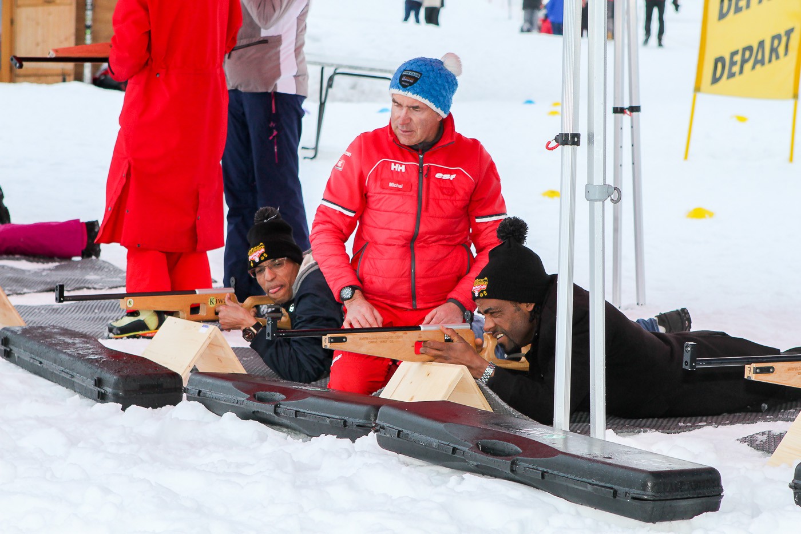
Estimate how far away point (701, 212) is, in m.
15.312
